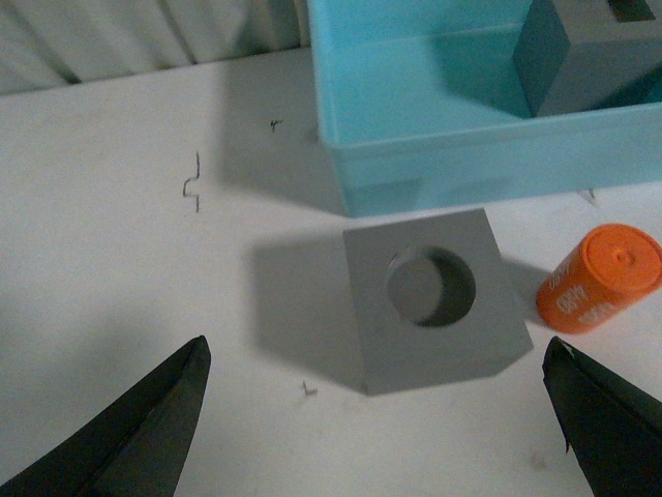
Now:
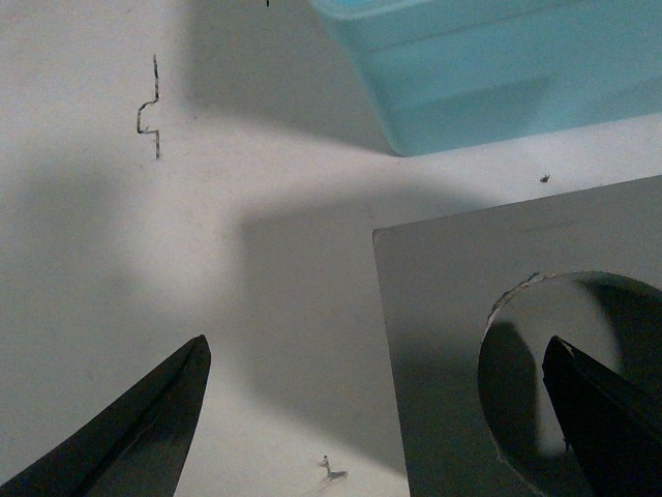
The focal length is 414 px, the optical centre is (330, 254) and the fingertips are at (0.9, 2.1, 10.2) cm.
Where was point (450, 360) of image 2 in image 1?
[375, 278]
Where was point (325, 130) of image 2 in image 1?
[307, 201]
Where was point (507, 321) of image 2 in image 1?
[399, 270]
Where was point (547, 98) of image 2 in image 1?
[421, 190]
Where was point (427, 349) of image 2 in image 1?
[365, 275]
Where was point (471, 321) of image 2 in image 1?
[383, 263]
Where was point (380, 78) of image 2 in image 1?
[344, 174]
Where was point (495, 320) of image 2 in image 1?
[394, 266]
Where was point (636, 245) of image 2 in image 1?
[449, 236]
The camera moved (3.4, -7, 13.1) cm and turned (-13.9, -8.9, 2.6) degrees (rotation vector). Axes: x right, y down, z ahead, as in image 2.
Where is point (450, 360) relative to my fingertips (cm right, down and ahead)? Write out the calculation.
In image 1: (375, 278)
Lens distortion: small
Without the rotation = (375, 278) rotated by (13.9, 8.9, -2.6) degrees = (442, 172)
Shift in y = 172 - 360 = -188 px
Pixels from centre = 172 - 254 = -82 px
Depth = (focal length * move down - pixels from centre * move ahead) / shift = (414 * (-7) - (-82) * 13.1) / (-188) = (-2898 - (-1074.2)) / (-188) = -1823.8 / (-188) = 9.7 cm
Right of the camera = (x - centre x) * depth / focal length = (450 - 330) * 9.7 / 414 = 2.8 cm
Down from the camera = (y - centre y) * depth / focal length = (360 - 254) * 9.7 / 414 = 2.5 cm
From the fingertips = (right, down, depth) - fingertips = (2.8, 2.5, 9.7) - (0.9, 2.1, 10.2) = (1.9, 0.4, -0.5) cm
Is that point where the fingertips would close? yes
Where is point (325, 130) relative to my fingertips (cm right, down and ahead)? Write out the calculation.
In image 1: (307, 201)
Lens distortion: small
Without the rotation = (307, 201) rotated by (13.9, 8.9, -2.6) degrees = (367, 93)
Shift in x = 367 - 325 = 42 px
Pixels from centre = 367 - 330 = 37 px
Depth = (focal length * move right - pixels from centre * move ahead) / shift = (414 * 3.4 - 37 * 13.1) / 42 = (1407.6 - 484.7) / 42 = 922.9 / 42 = 22.0 cm
Right of the camera = (x - centre x) * depth / focal length = (325 - 330) * 22.0 / 414 = -0.3 cm
Down from the camera = (y - centre y) * depth / focal length = (130 - 254) * 22.0 / 414 = -6.6 cm
From the fingertips = (right, down, depth) - fingertips = (-0.3, -6.6, 22.0) - (0.9, 2.1, 10.2) = (-1.2, -8.7, 11.8) cm
Is that point where the fingertips would close? no
